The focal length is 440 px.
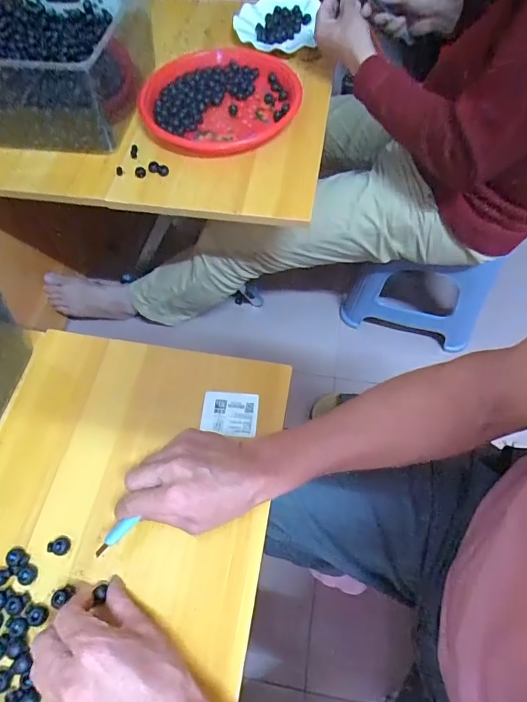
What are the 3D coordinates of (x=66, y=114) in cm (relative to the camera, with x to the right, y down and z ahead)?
(-27.3, -32.7, 61.1)

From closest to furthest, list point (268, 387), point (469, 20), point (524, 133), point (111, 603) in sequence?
1. point (111, 603)
2. point (268, 387)
3. point (524, 133)
4. point (469, 20)

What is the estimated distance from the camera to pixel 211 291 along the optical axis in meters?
0.885

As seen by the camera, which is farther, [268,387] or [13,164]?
[13,164]

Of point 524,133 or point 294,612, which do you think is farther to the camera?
point 294,612

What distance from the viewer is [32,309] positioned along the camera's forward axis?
1072mm

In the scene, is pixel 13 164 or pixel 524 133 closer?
pixel 524 133

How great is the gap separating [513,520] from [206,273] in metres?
0.661

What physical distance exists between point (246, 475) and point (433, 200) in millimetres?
544

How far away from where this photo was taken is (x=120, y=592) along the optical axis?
37.5cm

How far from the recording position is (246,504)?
39.8 cm

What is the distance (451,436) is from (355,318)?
69.0 centimetres

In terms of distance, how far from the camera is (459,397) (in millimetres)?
374

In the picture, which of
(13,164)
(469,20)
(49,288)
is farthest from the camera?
(49,288)

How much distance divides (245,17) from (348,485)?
32.93 inches

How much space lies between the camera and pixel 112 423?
0.465 m

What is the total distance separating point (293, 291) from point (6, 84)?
0.703 meters

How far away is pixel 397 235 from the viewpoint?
29.57 inches

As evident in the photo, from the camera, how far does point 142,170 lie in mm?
653

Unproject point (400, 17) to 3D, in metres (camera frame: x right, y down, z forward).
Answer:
(0.232, -0.568, 0.750)

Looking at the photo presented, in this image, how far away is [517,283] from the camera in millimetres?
1224

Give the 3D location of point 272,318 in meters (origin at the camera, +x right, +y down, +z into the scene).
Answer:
(0.022, -0.083, 1.138)

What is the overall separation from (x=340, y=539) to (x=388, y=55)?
32.53 inches
